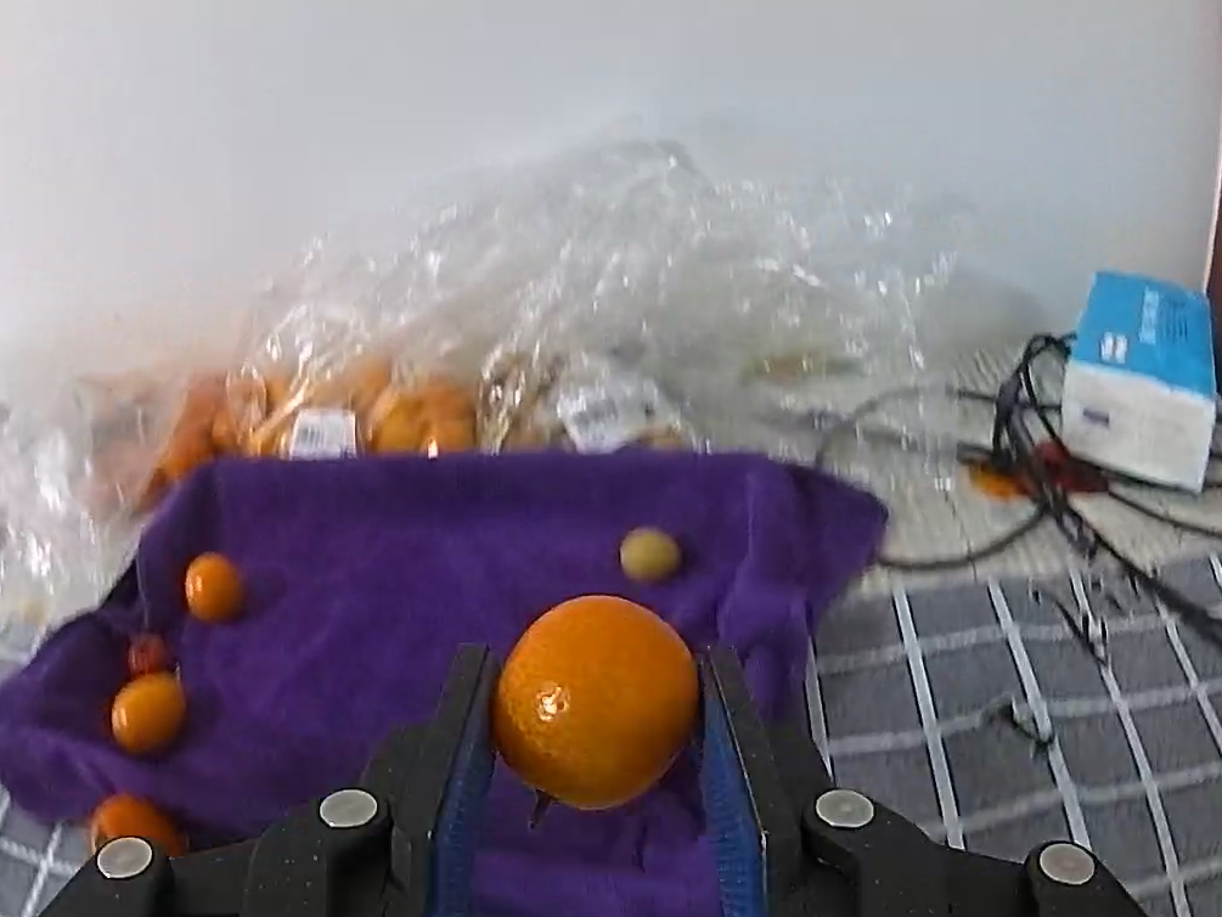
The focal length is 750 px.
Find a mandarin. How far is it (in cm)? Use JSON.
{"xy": [595, 702], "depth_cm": 10.2}
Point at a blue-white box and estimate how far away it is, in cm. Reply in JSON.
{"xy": [1144, 380], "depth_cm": 29.8}
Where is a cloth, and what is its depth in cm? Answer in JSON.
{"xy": [308, 682], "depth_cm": 31.0}
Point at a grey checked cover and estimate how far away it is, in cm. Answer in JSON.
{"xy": [1069, 744], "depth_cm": 21.9}
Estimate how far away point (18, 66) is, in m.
0.392
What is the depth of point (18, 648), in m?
0.348
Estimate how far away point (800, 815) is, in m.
0.078
